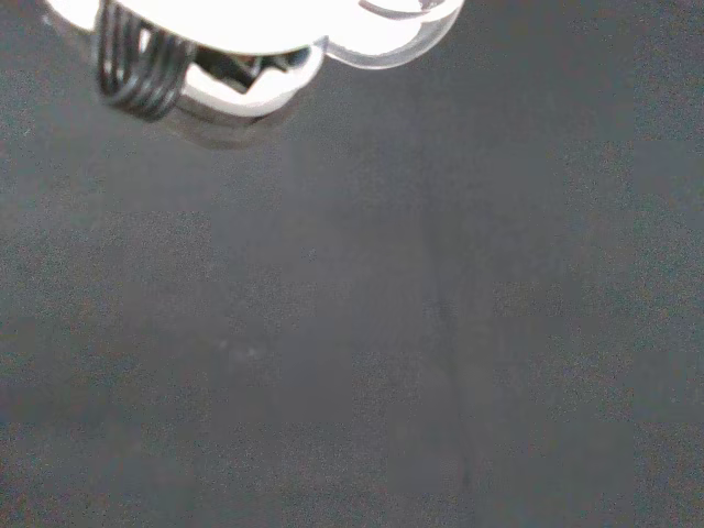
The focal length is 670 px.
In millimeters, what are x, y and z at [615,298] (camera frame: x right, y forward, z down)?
(148, 385, 19)

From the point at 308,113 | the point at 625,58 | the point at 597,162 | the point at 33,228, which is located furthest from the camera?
the point at 625,58

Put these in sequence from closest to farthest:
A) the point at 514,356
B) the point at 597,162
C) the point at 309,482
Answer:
the point at 309,482, the point at 514,356, the point at 597,162

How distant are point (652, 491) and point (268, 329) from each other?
7.87 inches

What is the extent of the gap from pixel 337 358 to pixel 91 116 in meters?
0.180

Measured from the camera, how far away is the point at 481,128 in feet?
1.414

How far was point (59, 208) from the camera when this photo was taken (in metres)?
0.320

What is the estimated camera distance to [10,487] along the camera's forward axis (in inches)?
10.00

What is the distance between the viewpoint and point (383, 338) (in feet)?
1.084

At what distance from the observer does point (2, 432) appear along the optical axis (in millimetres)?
263

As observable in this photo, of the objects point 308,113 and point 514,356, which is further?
point 308,113

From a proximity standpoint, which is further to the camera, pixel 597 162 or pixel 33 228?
pixel 597 162

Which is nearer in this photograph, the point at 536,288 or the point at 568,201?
the point at 536,288

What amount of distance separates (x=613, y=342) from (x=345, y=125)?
19.5cm

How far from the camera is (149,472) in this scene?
10.62 inches

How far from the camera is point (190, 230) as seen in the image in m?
0.333

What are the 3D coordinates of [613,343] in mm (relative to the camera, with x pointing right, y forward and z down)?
(140, 367, 43)

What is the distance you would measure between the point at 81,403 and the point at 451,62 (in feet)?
1.046

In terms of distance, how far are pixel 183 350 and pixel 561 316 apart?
20.1 centimetres

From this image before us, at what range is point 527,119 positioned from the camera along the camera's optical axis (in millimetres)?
447

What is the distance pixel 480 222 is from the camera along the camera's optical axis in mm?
387

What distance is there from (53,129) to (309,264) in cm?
14.6

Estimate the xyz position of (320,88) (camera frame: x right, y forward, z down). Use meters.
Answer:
(-0.021, 0.409, -0.108)
